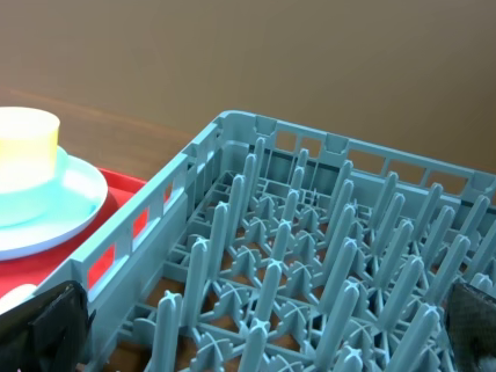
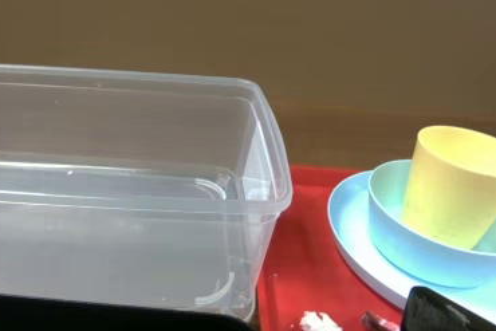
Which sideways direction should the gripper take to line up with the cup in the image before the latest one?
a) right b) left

b

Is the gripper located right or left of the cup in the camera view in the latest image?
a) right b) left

b

